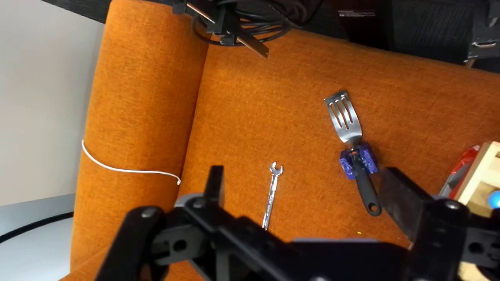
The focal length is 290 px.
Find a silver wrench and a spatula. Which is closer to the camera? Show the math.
Silver wrench: pixel (276, 172), depth ≈ 59.0 cm
Spatula: pixel (342, 114), depth ≈ 51.9 cm
Comparison: 51.9 < 59.0
Answer: spatula
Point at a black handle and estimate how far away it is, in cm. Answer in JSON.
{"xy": [365, 185], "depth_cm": 45.9}
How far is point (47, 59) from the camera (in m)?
0.65
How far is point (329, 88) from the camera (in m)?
0.53
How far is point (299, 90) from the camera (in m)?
0.56
